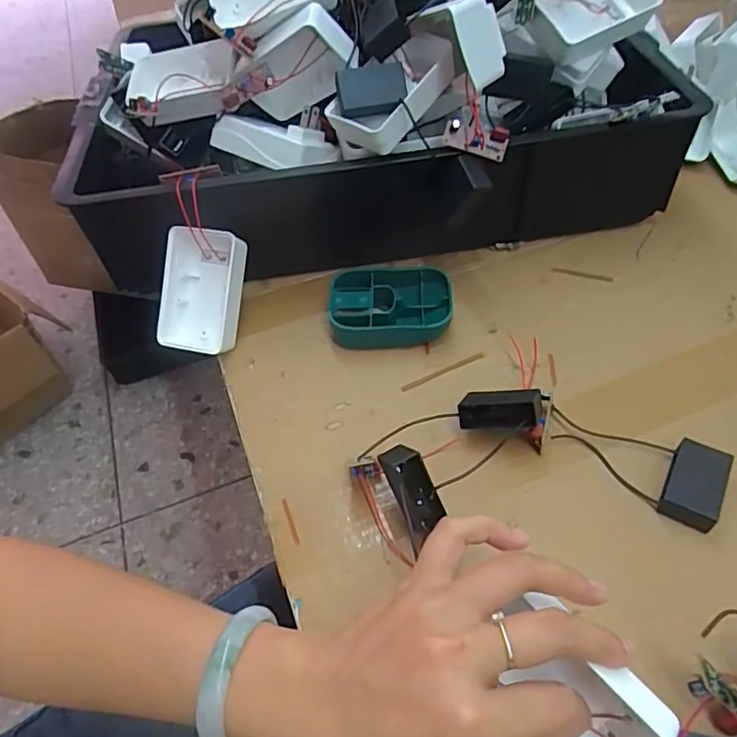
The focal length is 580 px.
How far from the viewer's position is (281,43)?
42.2cm

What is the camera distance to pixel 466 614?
23.2cm

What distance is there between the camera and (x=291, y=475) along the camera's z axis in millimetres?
374

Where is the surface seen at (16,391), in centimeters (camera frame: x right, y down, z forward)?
(-77.4, 5.2, 126.7)

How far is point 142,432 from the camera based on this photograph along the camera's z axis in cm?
134.8

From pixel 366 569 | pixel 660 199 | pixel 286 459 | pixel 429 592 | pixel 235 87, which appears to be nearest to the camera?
pixel 429 592

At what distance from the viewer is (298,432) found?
39.6cm

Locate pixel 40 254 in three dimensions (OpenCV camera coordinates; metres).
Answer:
(-0.814, -0.284, 1.433)

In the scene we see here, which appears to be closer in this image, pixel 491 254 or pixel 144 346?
pixel 491 254

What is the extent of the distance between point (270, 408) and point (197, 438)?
0.969 m

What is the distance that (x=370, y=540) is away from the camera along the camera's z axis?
0.341 meters

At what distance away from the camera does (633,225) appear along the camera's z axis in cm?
50.9

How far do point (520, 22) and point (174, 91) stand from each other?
0.274 meters

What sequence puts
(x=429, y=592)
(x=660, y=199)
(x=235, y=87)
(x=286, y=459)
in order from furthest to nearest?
(x=660, y=199) → (x=235, y=87) → (x=286, y=459) → (x=429, y=592)

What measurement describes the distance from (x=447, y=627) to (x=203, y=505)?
108.3 centimetres

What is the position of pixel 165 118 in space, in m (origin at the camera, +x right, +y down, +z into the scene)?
(-0.166, -0.205, 0.473)

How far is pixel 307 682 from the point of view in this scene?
24.8 cm

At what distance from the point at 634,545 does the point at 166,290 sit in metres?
0.361

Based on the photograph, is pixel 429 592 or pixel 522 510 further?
pixel 522 510

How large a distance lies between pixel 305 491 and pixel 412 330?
5.53 inches

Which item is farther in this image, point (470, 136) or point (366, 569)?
point (470, 136)

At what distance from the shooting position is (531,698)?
22.0 cm

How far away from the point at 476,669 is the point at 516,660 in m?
0.018
